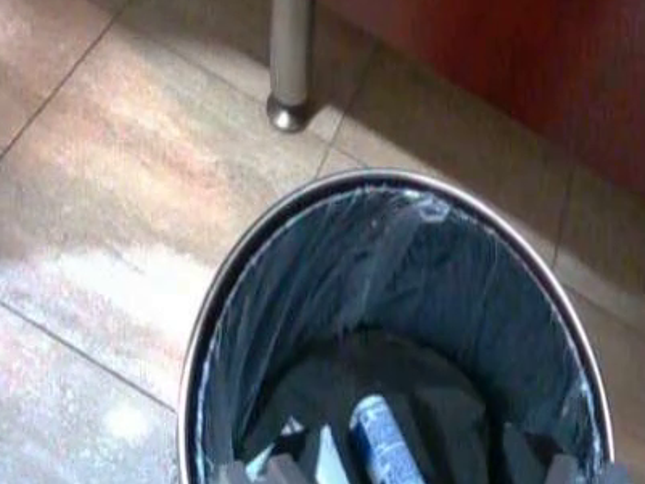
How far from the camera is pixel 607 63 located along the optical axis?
0.417 meters

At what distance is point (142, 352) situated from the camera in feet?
1.889

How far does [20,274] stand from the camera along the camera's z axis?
600mm

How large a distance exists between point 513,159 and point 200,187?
42.3cm

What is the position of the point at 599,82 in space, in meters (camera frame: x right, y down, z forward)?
(0.238, -0.103, 0.430)

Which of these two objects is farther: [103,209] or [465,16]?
[103,209]

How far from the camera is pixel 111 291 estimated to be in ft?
1.972

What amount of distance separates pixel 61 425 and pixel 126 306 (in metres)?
0.108

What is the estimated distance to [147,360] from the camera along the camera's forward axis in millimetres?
573

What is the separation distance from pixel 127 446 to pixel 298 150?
334mm

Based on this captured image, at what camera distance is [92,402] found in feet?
1.804

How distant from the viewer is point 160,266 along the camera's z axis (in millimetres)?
618

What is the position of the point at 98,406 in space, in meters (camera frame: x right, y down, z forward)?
(-0.222, 0.124, 0.549)

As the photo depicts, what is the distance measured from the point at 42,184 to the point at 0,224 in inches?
2.11

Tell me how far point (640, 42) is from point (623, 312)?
1.112ft

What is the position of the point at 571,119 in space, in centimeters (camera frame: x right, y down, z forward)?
(22.9, -8.5, 46.2)

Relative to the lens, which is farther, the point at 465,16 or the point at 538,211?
the point at 538,211

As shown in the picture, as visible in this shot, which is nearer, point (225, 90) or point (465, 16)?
point (465, 16)

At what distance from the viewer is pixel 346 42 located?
0.776 m

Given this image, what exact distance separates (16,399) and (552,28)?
563mm

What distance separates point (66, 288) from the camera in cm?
59.8
